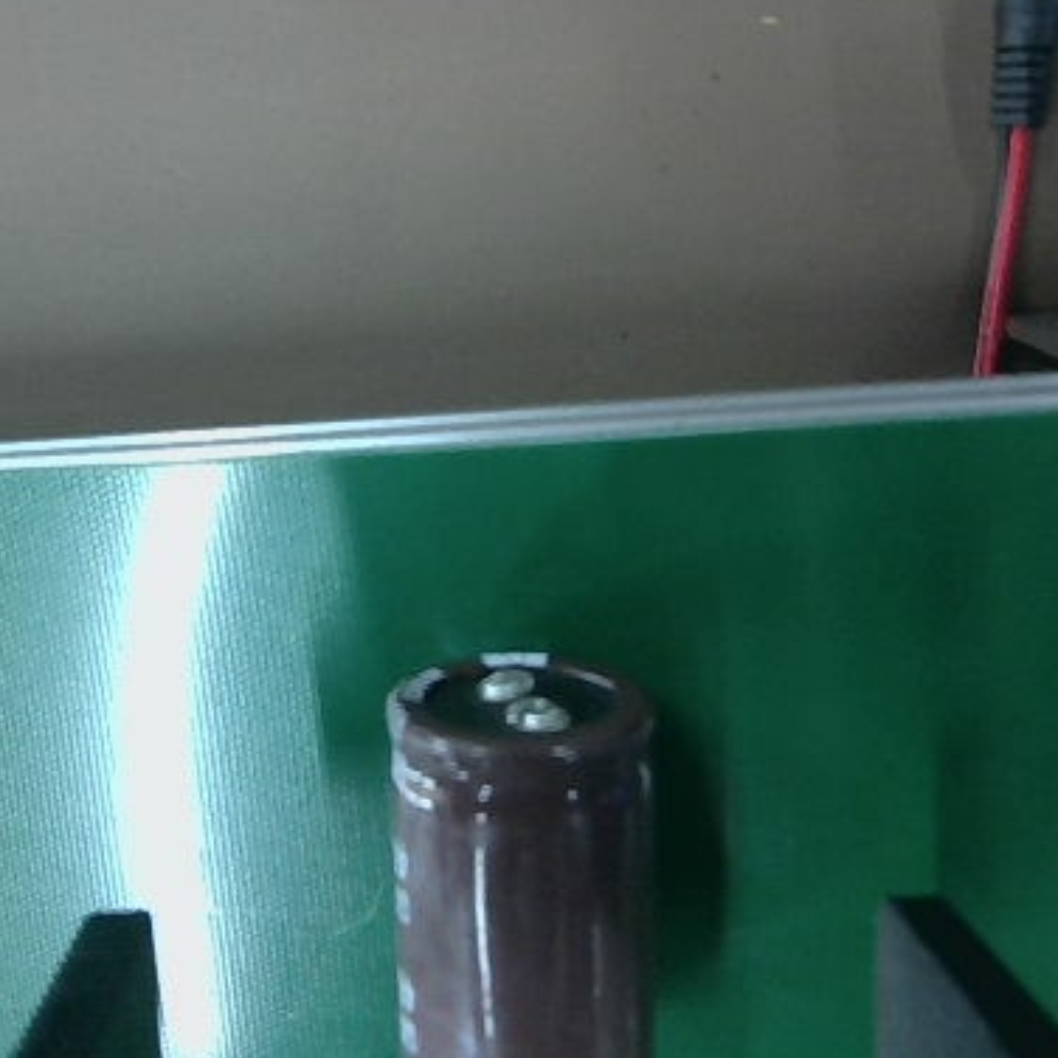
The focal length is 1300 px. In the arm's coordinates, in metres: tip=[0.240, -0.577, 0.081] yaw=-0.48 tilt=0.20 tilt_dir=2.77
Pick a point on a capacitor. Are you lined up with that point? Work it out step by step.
Capacitor: at (524, 913)
Where the gripper would land: (510, 941)
Offset right in the image ≈ 0.003 m
Offset up in the image ≈ 0.009 m
Image right, in the arm's axes = (cos(yaw), sin(yaw)) = (cos(-0.48), sin(-0.48)) = (0.887, -0.462)
Image up, in the arm's axes = (-sin(yaw), cos(yaw)) = (0.462, 0.887)
Move = offset right × image right + offset up × image up = 0.003 × (0.887, -0.462) + 0.009 × (0.462, 0.887) = (0.007, 0.007) m
Target = tip + move = (0.240, -0.577) + (0.007, 0.007) = (0.247, -0.570) m
Distance to move = √(0.007² + 0.007²) = 0.010 m
Lined up (within 0.02 m)? 0.010 < 0.02, so yes
